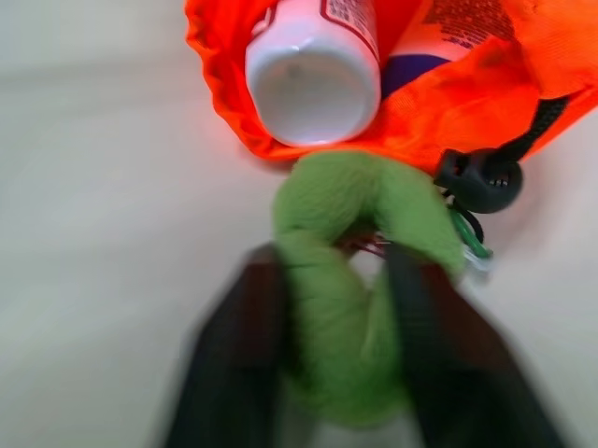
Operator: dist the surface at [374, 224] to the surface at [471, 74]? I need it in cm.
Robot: 5.1
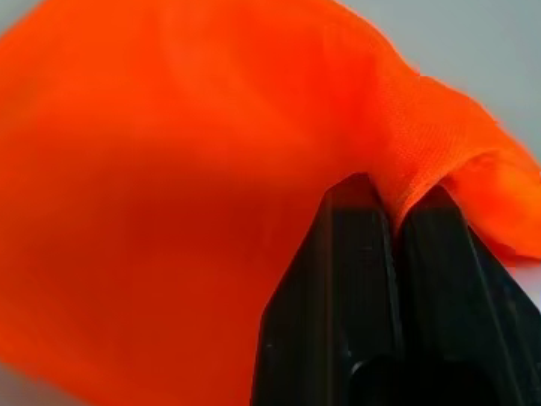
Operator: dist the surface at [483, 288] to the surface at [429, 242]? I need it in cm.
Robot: 0.8
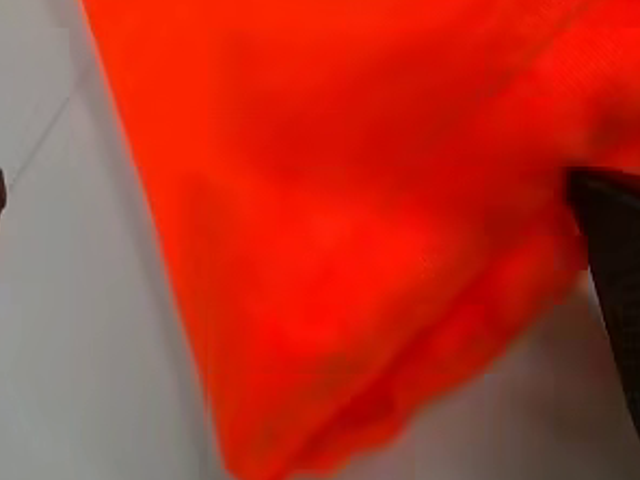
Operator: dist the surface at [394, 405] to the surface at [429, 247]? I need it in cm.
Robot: 2.2
